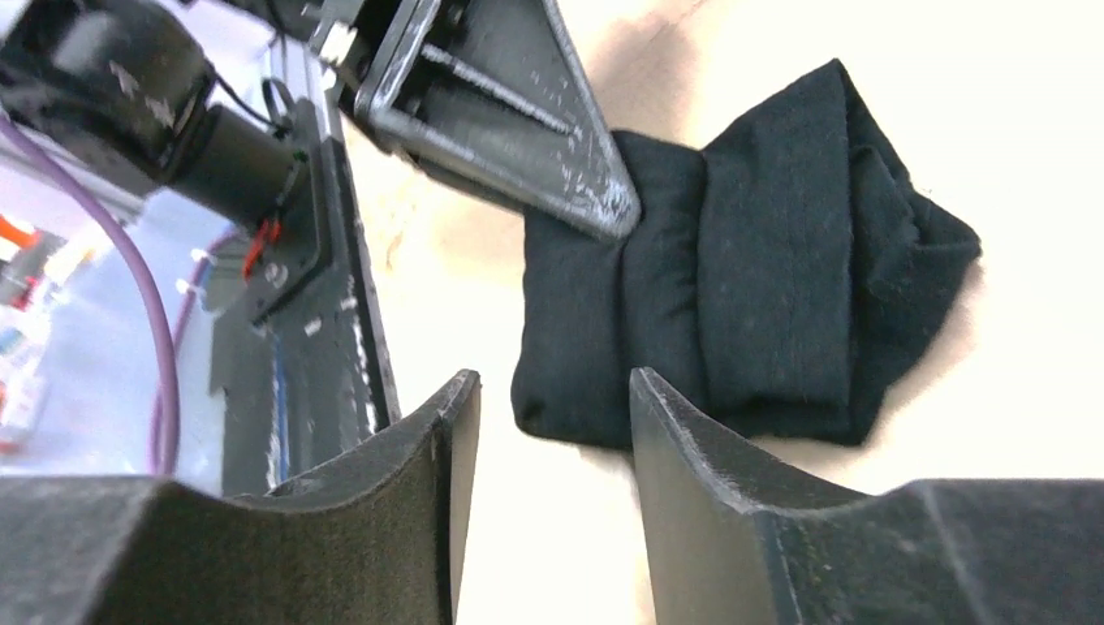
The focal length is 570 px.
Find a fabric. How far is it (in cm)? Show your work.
Pixel: (772, 292)
Edges: (525, 258), (979, 250)
Apparent span = √((979 - 525)² + (258 - 250)²) = 454 px
Real span ≈ 12.2 cm
Distance from the camera = focal length · real span / apparent span = 570 · 12.2 / 454 = 15.3 cm
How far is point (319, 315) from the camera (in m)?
0.308
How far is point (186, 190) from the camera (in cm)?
33.5
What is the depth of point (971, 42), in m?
0.159
